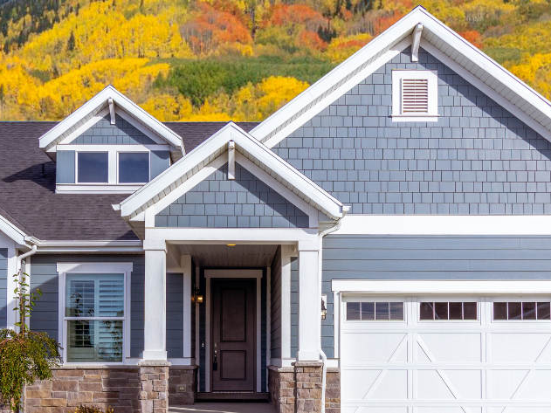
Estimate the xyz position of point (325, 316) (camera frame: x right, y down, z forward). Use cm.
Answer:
(67, 148, 1351)

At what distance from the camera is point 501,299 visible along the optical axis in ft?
45.6

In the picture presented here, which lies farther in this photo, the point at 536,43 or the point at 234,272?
the point at 536,43

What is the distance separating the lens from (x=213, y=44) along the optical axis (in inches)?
2709

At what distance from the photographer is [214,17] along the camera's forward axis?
235 feet

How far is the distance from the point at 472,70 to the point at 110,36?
56.7 metres

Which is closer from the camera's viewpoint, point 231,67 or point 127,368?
point 127,368

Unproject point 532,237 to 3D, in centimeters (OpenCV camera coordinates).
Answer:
(350, 42, 1386)

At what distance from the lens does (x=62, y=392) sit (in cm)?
1443

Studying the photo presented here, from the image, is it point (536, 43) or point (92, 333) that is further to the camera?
point (536, 43)

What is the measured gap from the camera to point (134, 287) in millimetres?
14817

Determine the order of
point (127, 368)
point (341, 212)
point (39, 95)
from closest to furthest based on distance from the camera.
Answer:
point (341, 212) < point (127, 368) < point (39, 95)

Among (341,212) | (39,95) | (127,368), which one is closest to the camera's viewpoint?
(341,212)

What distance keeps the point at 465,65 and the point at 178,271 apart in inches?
201

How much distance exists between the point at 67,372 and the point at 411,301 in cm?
506

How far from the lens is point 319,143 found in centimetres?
1375

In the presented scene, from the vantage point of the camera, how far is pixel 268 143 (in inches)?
535

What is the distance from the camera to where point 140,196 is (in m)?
12.0

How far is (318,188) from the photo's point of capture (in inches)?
466

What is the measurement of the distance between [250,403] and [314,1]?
2422 inches

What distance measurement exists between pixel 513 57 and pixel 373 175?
55.7m

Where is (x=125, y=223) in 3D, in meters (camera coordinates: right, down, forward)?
(-2.31, 0.27, 15.32)

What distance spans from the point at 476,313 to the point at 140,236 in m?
4.74
